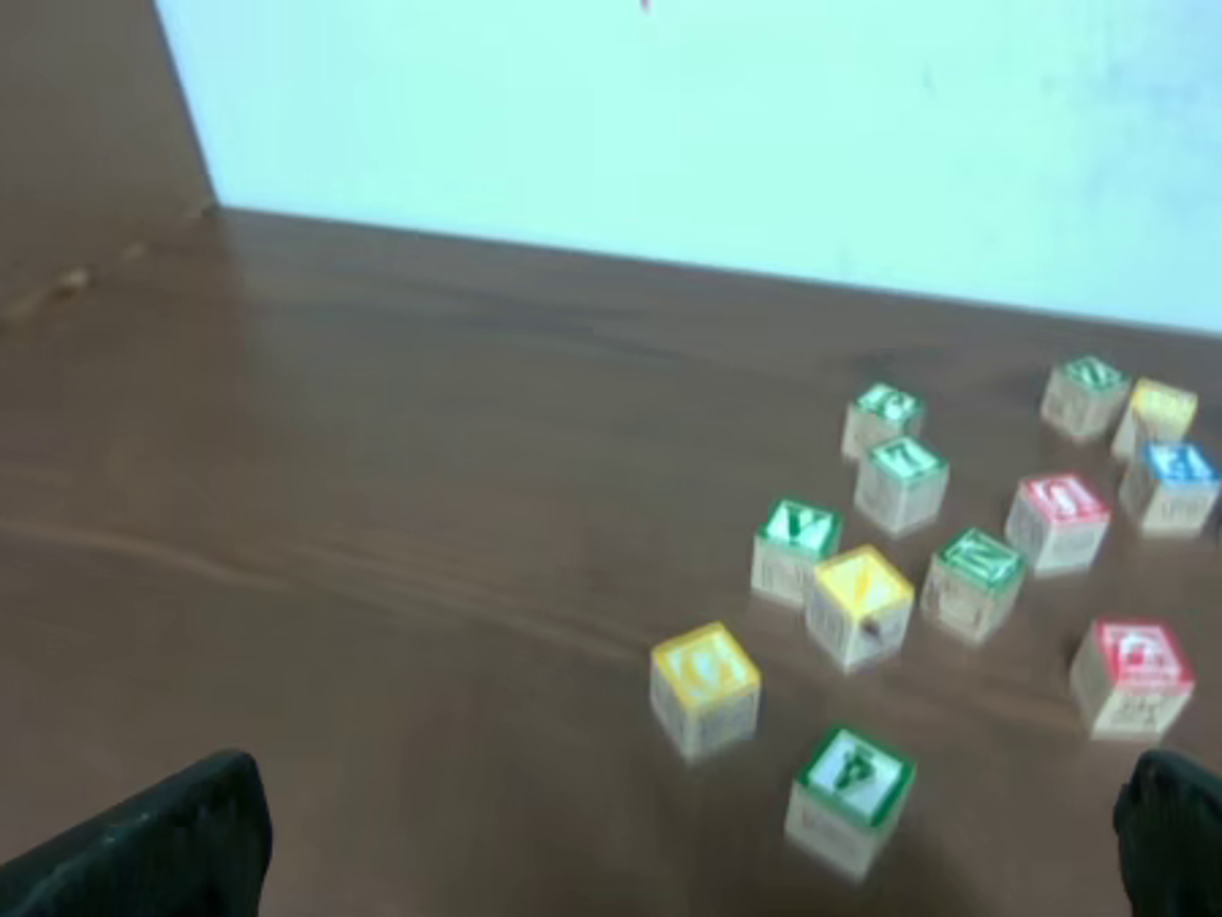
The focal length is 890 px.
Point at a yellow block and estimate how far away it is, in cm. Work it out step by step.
Location: (708, 668)
Edge pixels: (668, 681), (741, 652)
Size in the image = √((741 − 668)² + (681 − 652)²) = 79 px
Physical size ≈ 2.9 cm
Depth = focal length × physical size / size in the image = 890 × 2.9 / 79 = 32.7 cm
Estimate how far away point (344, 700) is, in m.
0.335
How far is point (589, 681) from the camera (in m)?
0.345
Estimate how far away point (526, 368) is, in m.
0.517
